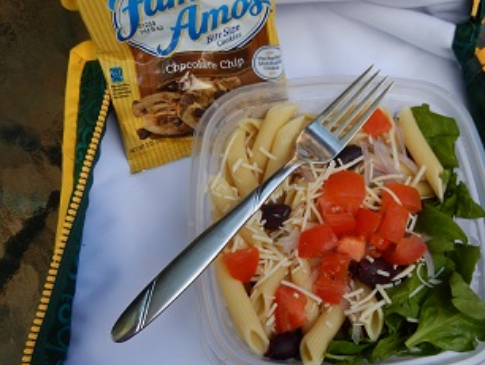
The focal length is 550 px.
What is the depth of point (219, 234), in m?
0.265
